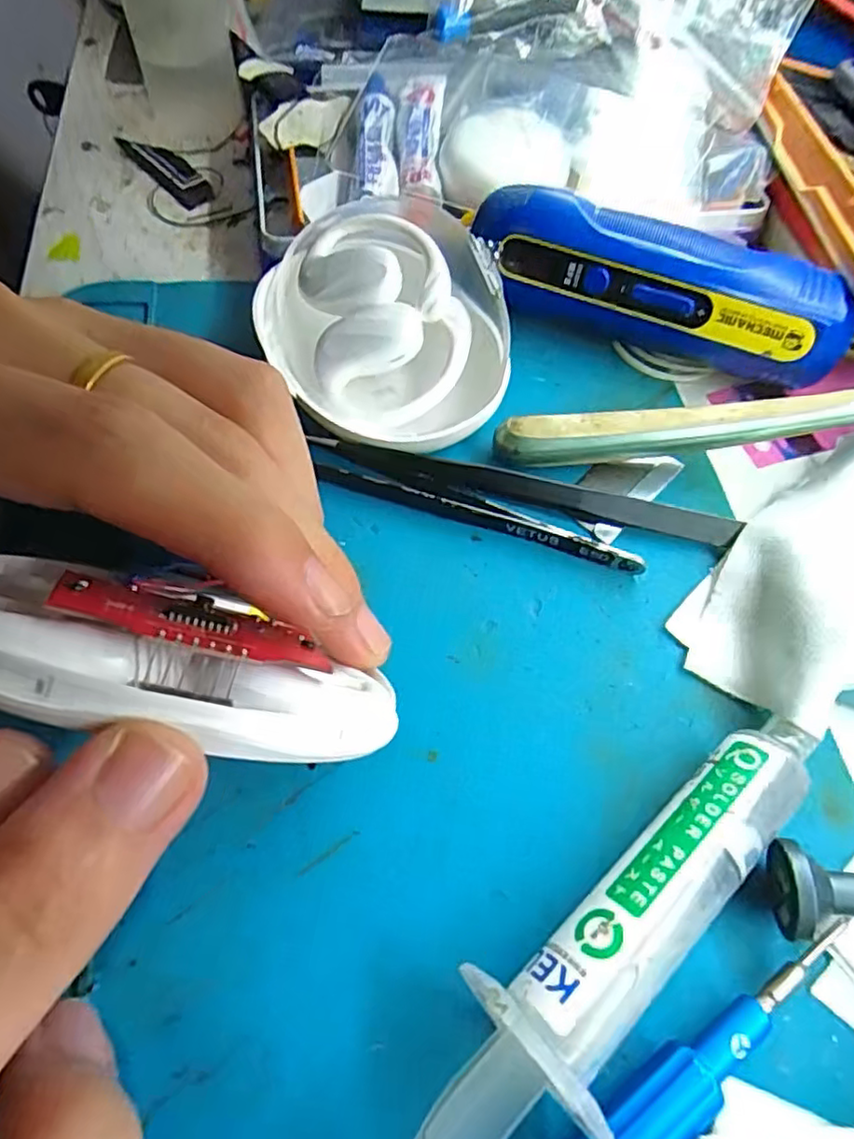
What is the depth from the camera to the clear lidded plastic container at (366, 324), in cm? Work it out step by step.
Edge pixels: (251, 321), (509, 321)
True size across the line of sight ≈ 7.7 cm
Apparent size = 509 − 251 = 258 px
Focal length ≈ 630 px
Depth = focal length × true size / apparent size = 630 × 7.7 / 258 = 18.8 cm
